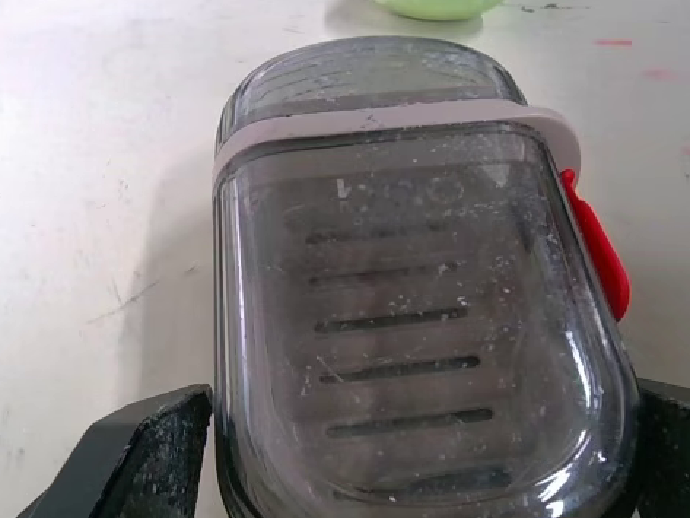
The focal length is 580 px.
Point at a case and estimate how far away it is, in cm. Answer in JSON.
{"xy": [419, 387], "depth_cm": 8.6}
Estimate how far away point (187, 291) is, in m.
0.136
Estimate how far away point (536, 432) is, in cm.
8.1
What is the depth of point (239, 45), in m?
0.197
